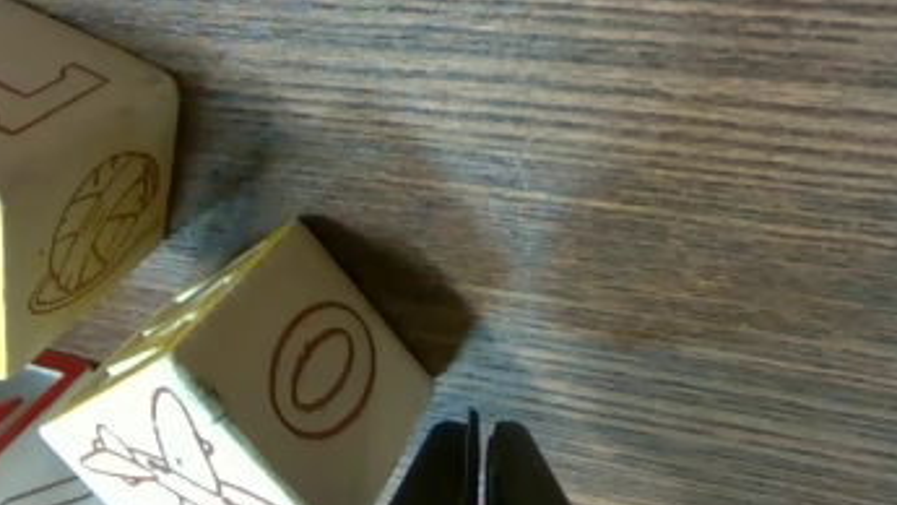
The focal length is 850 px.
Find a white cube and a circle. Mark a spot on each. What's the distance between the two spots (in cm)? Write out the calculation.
White cube: pixel (232, 436), depth: about 8.9 cm
Circle: pixel (323, 363), depth: about 10.1 cm
Difference in the image plane: about 0.9 cm
Depth difference = 10.1 - 8.9 = 1.2 cm
Total distance = sqrt(difference in the image plane^2 + depth difference^2) = sqrt(0.9^2 + 1.2^2) = 1.5 cm
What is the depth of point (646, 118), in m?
0.091
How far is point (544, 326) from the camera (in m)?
0.107
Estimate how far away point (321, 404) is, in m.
0.099
